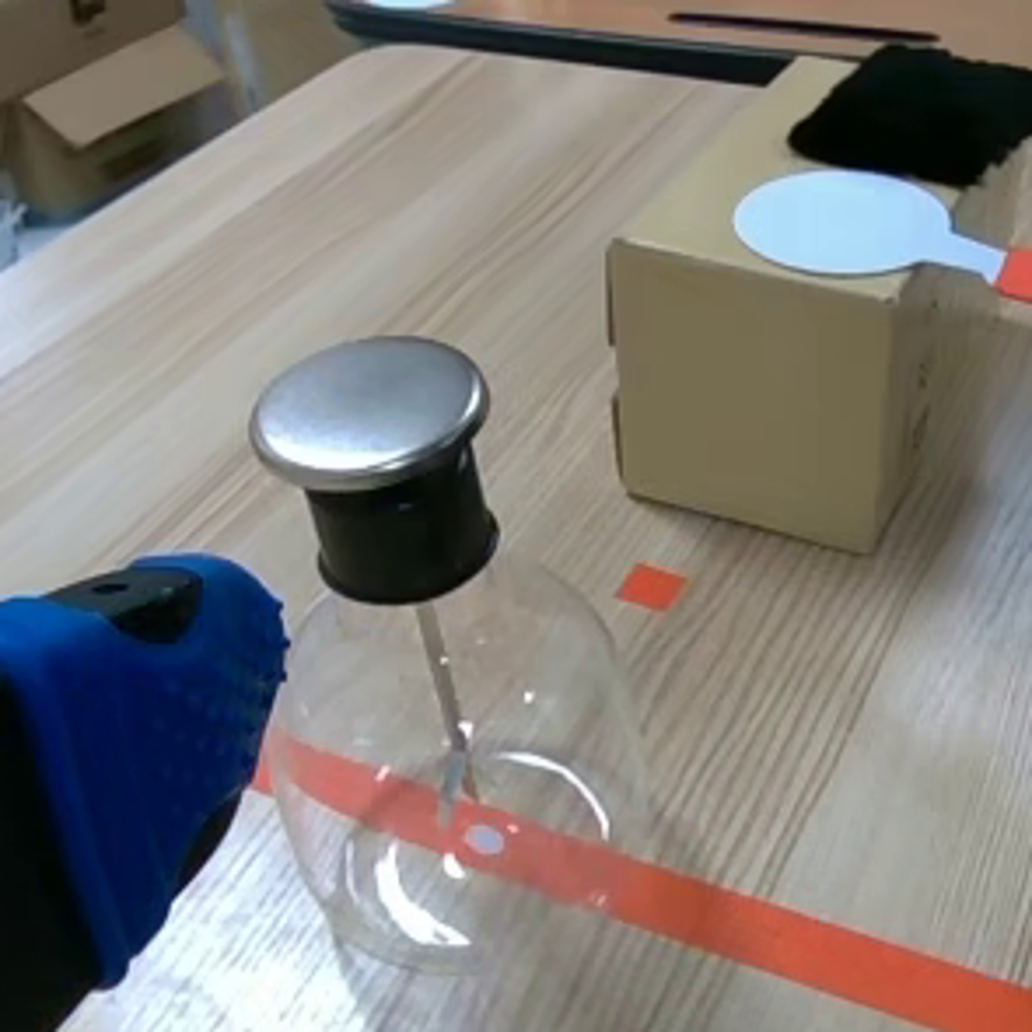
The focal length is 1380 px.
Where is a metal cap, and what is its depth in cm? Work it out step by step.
Position in the image: (369, 411)
Opposite edges: (252, 443), (483, 385)
Span in pixels = sqrt((483 - 252)^2 + (443 - 385)^2) = 238 px
Physical span: about 4.8 cm
Distance = focal length * physical span / span in pixels = 1380 * 4.8 / 238 = 27.8 cm
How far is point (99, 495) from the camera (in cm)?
51.7
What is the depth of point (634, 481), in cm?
50.3
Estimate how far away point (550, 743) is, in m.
0.339
